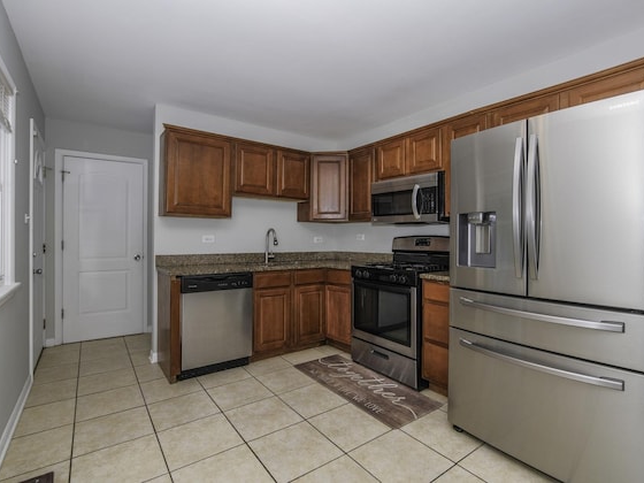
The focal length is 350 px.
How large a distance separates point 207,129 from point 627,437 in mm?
3866

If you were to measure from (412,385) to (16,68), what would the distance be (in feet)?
11.9

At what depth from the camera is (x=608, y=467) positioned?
1521 millimetres

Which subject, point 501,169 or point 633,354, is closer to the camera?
point 633,354

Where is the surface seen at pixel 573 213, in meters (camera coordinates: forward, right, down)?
(1.63, 1.17, -0.13)

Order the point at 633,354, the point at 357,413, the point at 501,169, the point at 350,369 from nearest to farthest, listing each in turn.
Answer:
the point at 633,354, the point at 501,169, the point at 357,413, the point at 350,369

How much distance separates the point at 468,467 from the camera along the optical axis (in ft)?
6.05

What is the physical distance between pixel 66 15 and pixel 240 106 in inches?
60.9

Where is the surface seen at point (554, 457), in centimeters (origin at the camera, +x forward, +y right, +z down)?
(167, 111, 103)

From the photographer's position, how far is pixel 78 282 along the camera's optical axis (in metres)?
3.93

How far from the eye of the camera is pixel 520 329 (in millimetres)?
1815

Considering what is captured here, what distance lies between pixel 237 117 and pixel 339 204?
147cm

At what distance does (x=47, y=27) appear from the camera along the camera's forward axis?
7.12 ft

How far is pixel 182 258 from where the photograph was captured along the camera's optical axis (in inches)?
138

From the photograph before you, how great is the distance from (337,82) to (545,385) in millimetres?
2537

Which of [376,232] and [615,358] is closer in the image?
[615,358]

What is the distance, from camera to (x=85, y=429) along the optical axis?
215cm

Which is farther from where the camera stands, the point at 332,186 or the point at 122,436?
the point at 332,186

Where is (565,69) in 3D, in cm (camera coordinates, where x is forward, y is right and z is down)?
(250, 174, -123)

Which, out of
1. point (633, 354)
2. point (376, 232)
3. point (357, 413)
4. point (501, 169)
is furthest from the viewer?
point (376, 232)

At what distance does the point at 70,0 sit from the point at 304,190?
8.29ft

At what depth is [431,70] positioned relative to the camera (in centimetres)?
269

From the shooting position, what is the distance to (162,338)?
3.11 metres
